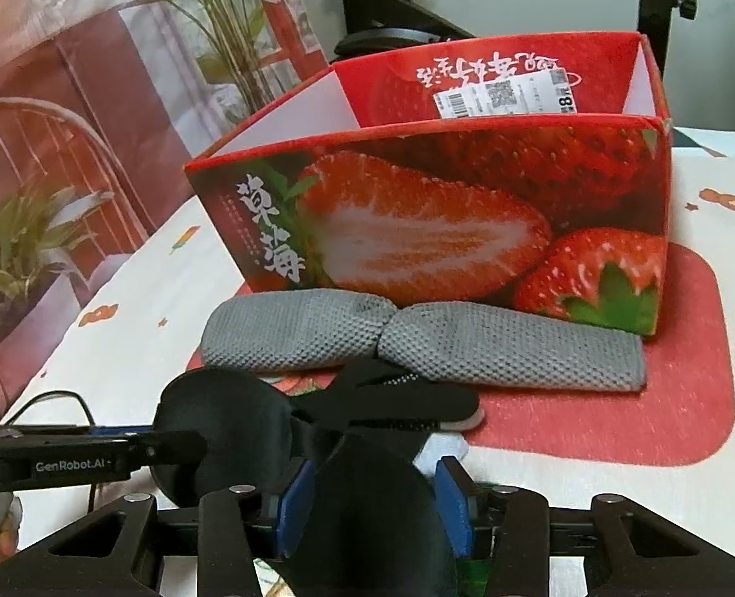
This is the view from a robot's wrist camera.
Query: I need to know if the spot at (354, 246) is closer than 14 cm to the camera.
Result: nope
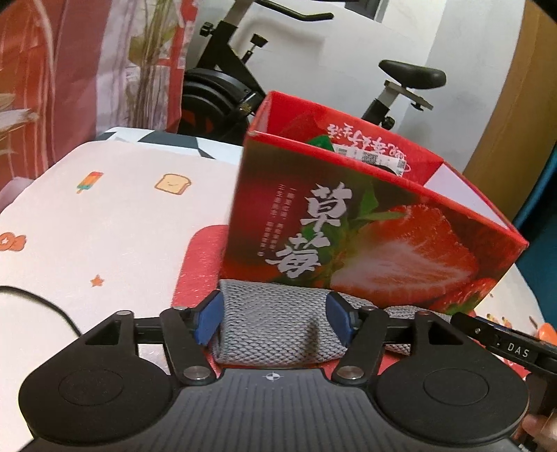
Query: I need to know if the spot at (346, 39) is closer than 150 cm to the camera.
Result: yep
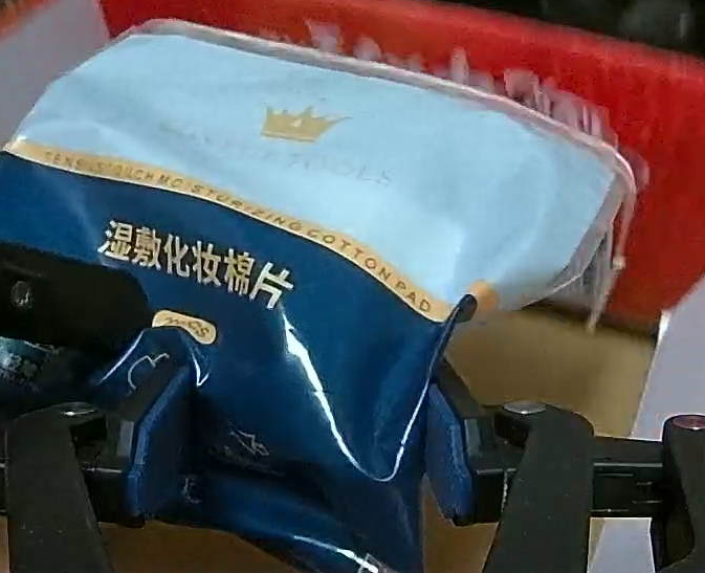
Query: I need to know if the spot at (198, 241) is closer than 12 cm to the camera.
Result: nope
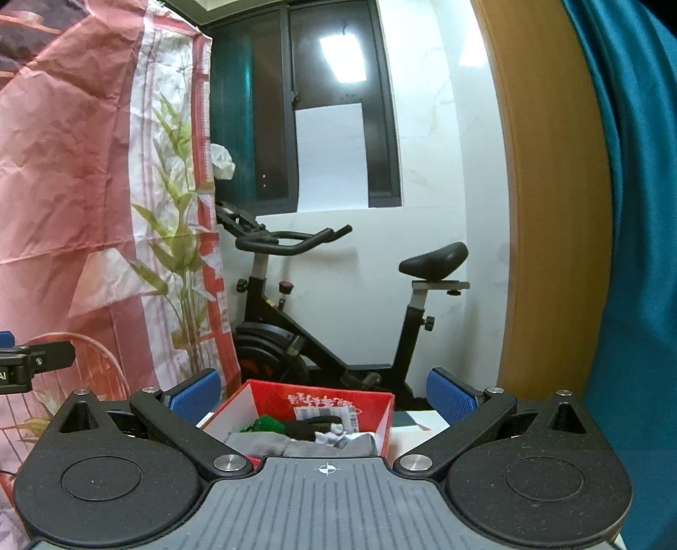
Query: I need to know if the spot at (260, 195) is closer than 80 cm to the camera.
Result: nope
